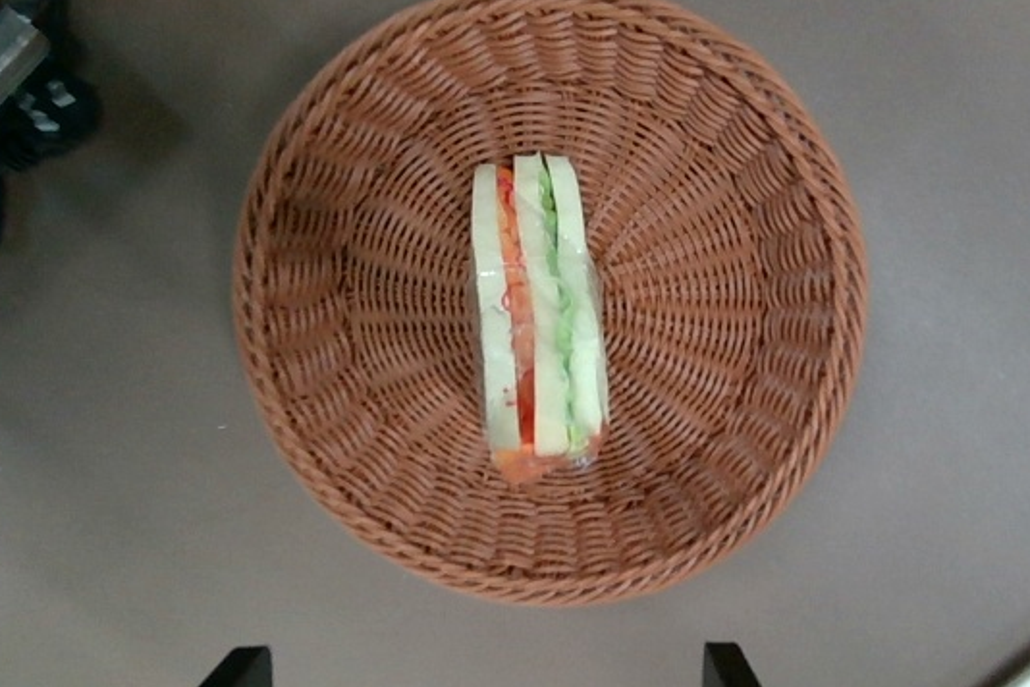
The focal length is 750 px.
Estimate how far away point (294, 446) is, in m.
0.362
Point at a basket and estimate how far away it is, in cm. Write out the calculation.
Location: (741, 176)
Edge pixels: (234, 291), (867, 291)
Apparent span = 867 - 234 = 633 px
True span ≈ 28.9 cm
Depth = focal length × true span / apparent span = 750 × 28.9 / 633 = 34.2 cm
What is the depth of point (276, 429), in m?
0.362
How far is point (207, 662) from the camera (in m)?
0.457
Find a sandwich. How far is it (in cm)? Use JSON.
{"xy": [537, 329], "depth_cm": 29.8}
